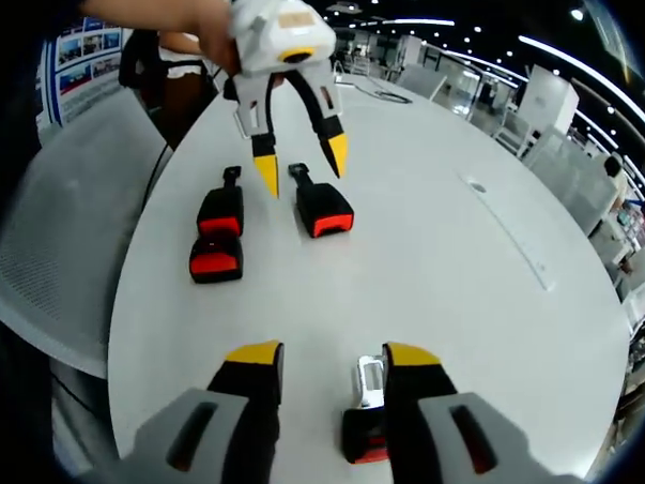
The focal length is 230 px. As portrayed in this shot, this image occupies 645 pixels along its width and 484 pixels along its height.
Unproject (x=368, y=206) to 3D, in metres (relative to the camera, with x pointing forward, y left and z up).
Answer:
(0.295, -0.061, 0.048)

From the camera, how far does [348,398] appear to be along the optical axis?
0.14 metres

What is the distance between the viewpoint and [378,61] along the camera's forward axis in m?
4.25

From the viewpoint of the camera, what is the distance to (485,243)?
0.897 ft

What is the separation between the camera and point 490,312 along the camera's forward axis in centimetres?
20.0

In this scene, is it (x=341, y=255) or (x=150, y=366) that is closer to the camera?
(x=150, y=366)

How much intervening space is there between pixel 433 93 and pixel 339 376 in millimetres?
1584

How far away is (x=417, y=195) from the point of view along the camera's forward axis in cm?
32.7

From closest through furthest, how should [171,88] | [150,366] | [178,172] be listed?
[150,366]
[178,172]
[171,88]

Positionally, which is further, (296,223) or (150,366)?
(296,223)

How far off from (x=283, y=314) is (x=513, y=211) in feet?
1.62

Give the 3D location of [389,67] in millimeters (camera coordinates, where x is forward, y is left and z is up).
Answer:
(4094, -1614, 4218)

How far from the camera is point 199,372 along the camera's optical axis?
0.469 ft

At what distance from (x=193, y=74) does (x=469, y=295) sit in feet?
4.86

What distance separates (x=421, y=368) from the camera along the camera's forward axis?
76 mm

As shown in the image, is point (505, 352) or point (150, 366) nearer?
point (150, 366)

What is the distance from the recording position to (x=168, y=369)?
0.450 feet

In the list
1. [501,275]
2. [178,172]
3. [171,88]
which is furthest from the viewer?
[171,88]

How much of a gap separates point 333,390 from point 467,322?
0.506ft

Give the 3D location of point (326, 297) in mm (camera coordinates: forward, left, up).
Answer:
(204, -4, -51)

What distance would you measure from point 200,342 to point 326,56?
0.904 feet

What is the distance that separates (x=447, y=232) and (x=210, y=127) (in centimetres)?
55.8

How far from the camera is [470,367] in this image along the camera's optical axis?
6.25 inches
